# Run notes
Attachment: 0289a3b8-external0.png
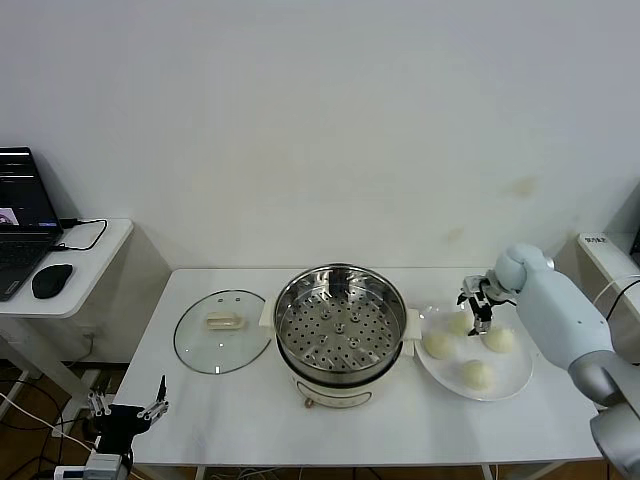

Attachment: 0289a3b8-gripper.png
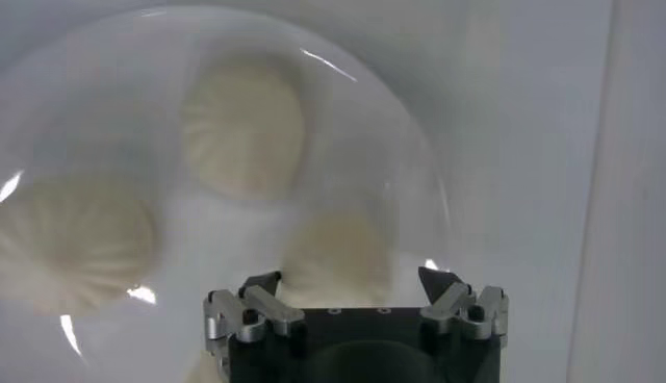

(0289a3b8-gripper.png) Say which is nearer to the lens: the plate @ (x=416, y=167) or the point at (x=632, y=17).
The plate @ (x=416, y=167)

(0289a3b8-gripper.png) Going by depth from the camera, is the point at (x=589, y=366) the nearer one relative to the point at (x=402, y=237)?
Nope

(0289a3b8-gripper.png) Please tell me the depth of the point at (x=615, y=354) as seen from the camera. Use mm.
317 millimeters

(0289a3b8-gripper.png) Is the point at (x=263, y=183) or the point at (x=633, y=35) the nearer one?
The point at (x=263, y=183)

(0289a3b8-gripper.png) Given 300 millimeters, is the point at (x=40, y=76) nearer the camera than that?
Yep

